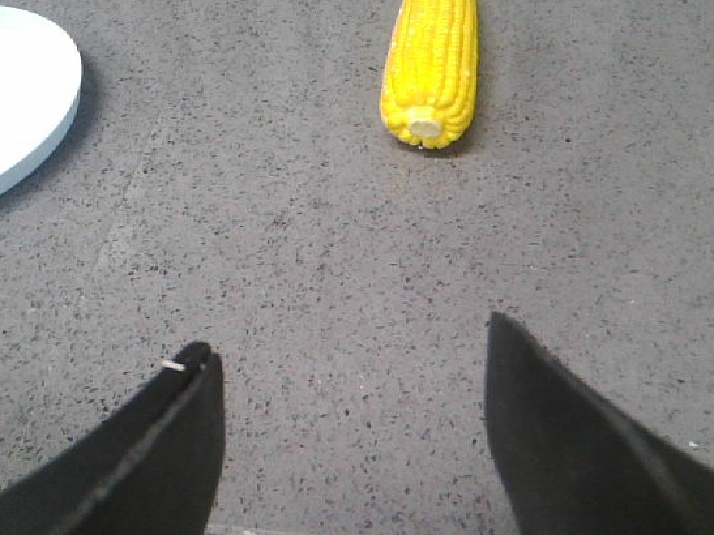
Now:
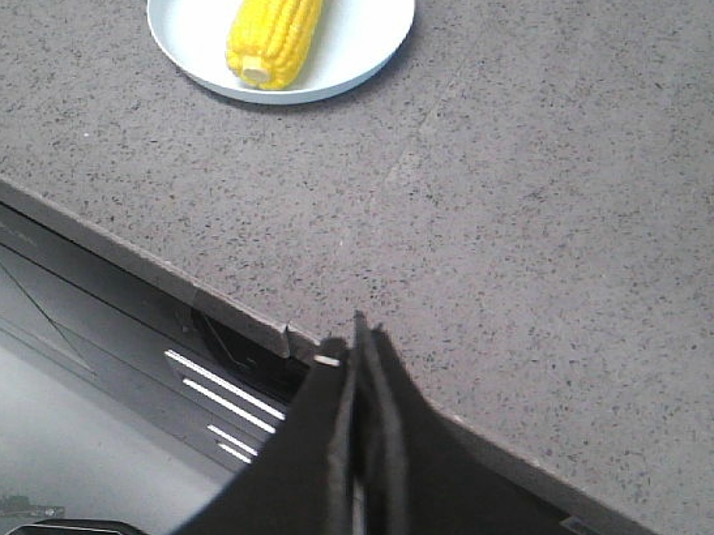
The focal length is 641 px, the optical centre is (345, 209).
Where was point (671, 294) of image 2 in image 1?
[447, 275]
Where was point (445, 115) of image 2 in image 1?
[153, 169]
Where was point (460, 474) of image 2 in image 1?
on the gripper
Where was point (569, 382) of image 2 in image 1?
[369, 424]
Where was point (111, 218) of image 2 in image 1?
out of view
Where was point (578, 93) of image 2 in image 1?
[295, 101]
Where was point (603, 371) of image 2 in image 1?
[402, 393]
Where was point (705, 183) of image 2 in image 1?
hidden
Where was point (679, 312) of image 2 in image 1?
[461, 292]
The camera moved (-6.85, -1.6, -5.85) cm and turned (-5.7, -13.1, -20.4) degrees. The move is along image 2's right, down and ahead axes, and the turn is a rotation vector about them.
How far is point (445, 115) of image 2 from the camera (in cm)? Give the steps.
In image 1: (153, 169)
Lens distortion: small
Without the rotation = (153, 169) rotated by (5.7, 13.1, 20.4) degrees = (337, 70)
Shift in x = 337 - 445 = -108 px
Pixels from centre = 337 - 345 = -8 px
Depth = (focal length * move right - pixels from centre * move ahead) / shift = (641 * (-6.85) - (-8) * (-5.85)) / (-108) = (-4390.85 - 46.8) / (-108) = -4437.65 / (-108) = 41.1 cm
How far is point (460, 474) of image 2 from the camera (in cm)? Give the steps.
In image 1: it moves with the camera, so can't triangulate
Estimated depth: about 7.2 cm
